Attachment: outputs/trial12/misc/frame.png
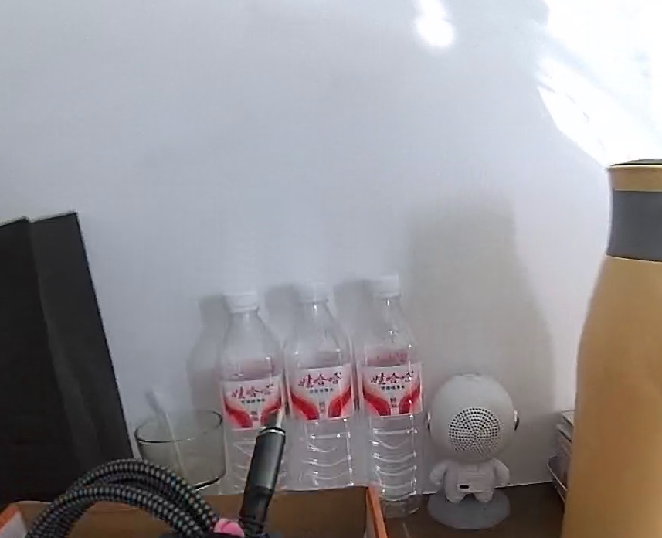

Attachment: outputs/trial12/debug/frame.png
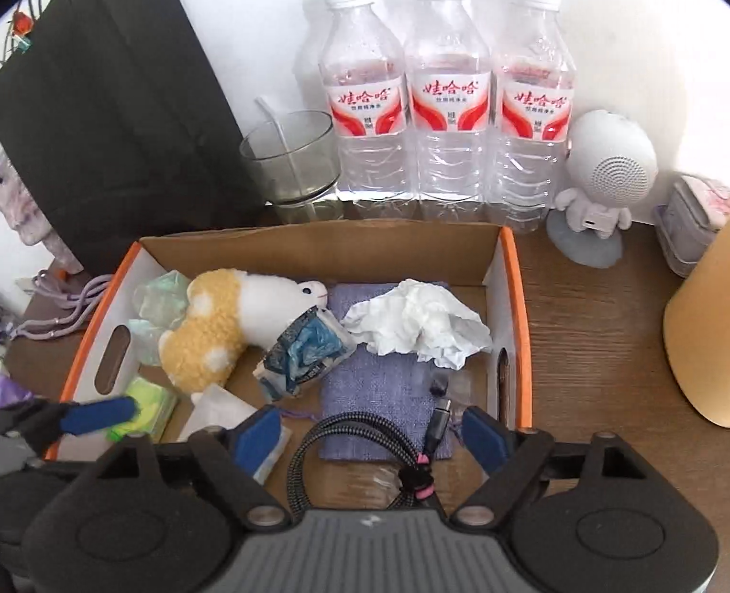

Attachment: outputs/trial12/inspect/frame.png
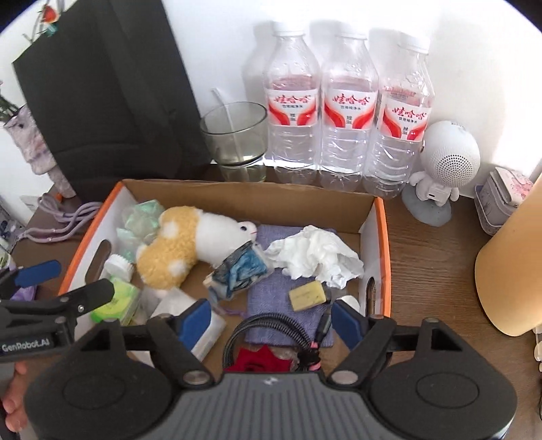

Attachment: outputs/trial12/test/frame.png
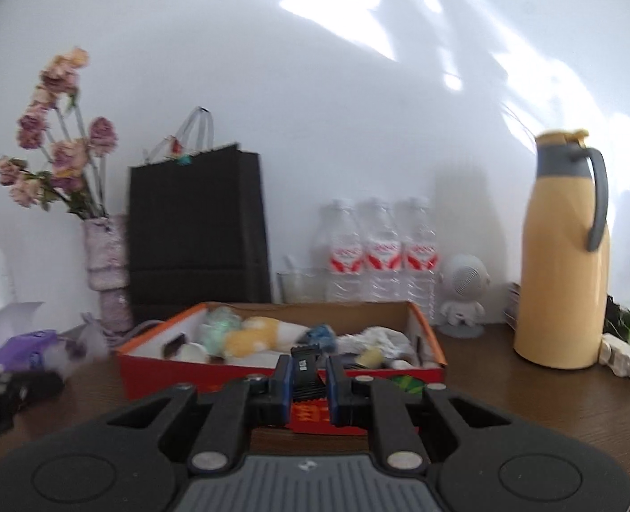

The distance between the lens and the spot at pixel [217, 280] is 0.512 m.
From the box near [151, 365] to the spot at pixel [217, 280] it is 0.240 m.
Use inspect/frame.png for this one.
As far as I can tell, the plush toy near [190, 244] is 0.252 m from the camera.
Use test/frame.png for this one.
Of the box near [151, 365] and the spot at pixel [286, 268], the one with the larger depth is the spot at pixel [286, 268].
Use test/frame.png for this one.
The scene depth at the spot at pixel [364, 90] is 0.548 m.
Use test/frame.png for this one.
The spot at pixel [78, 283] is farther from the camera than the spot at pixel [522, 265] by 0.308 m.
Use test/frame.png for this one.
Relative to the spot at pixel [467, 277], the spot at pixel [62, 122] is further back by 0.173 m.
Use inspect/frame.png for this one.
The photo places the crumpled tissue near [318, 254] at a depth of 0.235 m.
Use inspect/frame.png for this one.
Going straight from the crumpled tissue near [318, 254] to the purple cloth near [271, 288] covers 0.059 m.
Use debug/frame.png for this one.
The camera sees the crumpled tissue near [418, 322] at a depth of 0.220 m.
